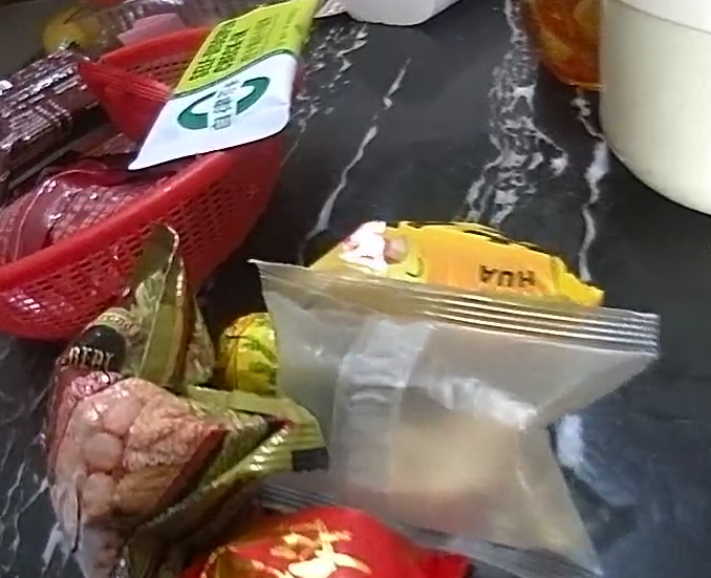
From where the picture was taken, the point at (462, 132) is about 28 centimetres away.
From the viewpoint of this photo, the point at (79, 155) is 25 centimetres away.
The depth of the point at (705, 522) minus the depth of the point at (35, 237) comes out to -8 centimetres.
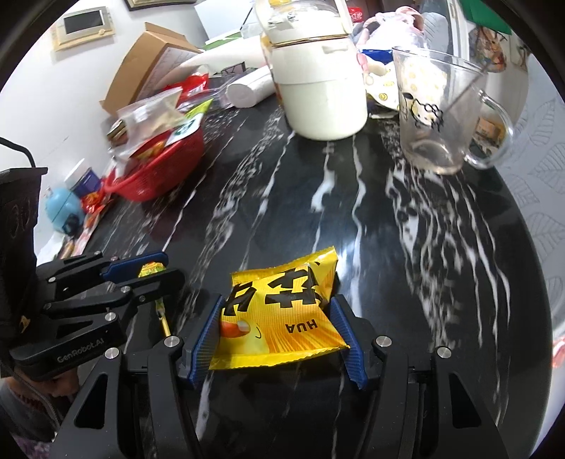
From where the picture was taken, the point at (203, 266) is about 17 centimetres away.
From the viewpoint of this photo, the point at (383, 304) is 12 centimetres away.
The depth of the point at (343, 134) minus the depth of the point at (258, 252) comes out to 4 centimetres.
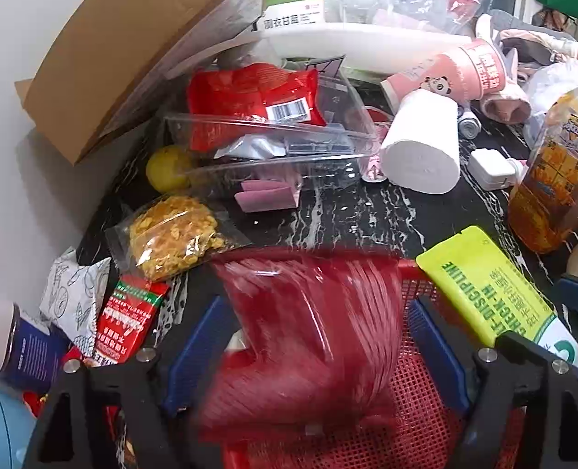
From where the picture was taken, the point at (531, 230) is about 19 centimetres away.
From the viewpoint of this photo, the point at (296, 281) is 11 centimetres away.
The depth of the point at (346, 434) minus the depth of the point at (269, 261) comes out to 2 centimetres.
